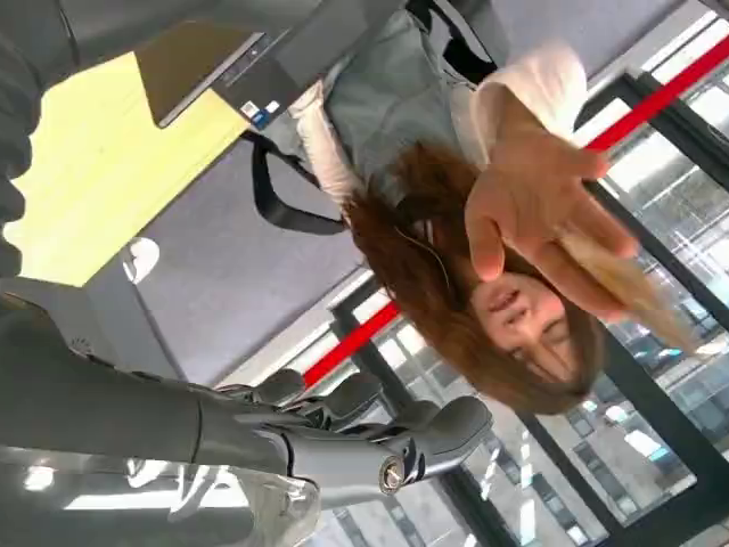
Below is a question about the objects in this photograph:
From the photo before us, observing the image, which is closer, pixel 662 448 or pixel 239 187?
pixel 239 187

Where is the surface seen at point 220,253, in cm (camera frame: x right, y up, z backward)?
(-68.4, 9.4, -231.9)

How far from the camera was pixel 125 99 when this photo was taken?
1.714ft

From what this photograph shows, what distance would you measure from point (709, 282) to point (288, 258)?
7.990ft

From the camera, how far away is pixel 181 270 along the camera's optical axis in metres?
2.248

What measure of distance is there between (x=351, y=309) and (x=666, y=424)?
211.8 cm

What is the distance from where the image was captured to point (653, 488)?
281.1cm

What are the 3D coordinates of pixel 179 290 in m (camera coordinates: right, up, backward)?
(-0.895, -0.081, -2.355)

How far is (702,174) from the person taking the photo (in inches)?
119.94

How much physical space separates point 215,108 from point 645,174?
3234mm

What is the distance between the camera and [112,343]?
1.288 m

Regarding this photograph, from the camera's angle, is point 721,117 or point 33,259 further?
point 721,117

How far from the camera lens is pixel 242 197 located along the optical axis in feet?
6.908

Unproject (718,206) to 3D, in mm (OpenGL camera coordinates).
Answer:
(2106, 396, -2969)

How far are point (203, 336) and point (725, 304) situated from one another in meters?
3.011

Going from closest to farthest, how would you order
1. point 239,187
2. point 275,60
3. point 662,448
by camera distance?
point 275,60, point 239,187, point 662,448

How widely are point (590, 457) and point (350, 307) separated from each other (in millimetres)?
1849

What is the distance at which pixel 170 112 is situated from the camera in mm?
276

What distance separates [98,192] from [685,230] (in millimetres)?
3300

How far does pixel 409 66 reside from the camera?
84.5 cm

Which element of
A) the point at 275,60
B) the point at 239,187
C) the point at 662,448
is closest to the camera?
the point at 275,60

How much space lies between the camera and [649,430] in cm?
289.3
